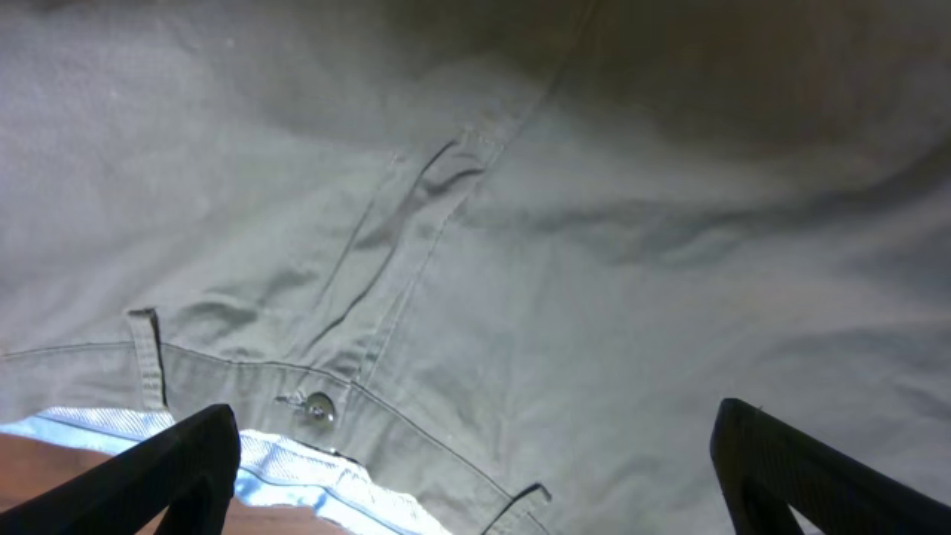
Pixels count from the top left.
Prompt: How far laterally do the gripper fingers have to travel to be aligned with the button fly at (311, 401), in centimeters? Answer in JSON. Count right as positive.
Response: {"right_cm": -7.8}

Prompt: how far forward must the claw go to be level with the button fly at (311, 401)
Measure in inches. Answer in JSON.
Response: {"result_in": 4.4}

